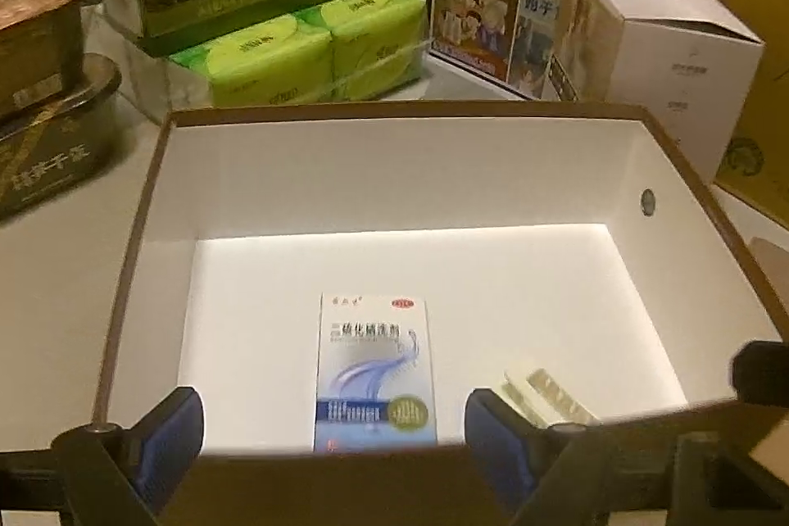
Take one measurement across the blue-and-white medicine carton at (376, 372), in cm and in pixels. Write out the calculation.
Actual size ≈ 6.4 cm
Edge pixels: (317, 372), (431, 372)
Size in the image = 431 - 317 = 114 px
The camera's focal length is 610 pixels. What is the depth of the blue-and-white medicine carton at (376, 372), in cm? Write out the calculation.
Depth = focal length × actual size / size in the image = 610 × 6.4 / 114 = 34.2 cm
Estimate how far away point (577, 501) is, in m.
0.075
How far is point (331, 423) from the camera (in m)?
0.313
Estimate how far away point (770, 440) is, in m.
0.330
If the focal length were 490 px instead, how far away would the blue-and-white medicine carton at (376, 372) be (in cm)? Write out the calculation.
Depth = focal length × actual size / size in the image = 490 × 6.4 / 114 = 27.5 cm
